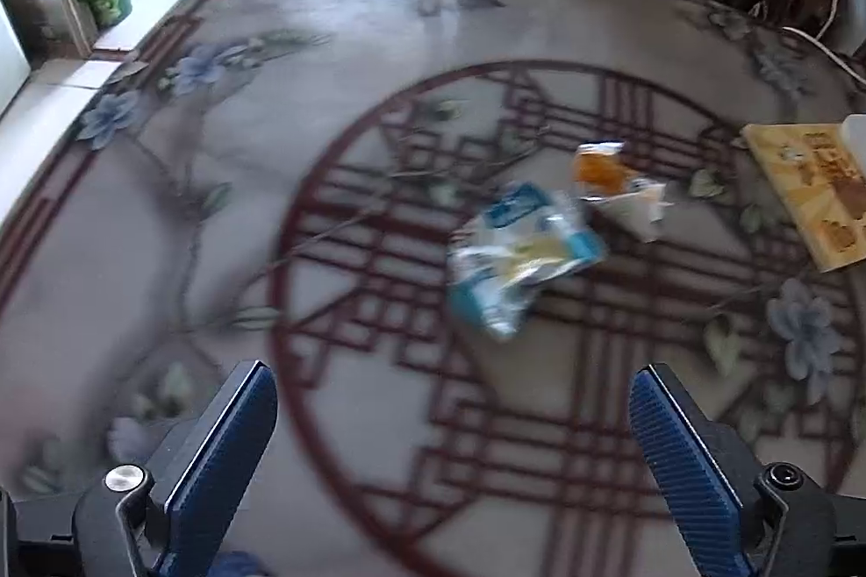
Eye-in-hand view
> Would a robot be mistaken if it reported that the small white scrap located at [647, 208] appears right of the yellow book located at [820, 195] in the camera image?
yes
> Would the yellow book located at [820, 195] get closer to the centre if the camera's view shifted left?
no
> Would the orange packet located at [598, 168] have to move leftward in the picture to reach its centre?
yes
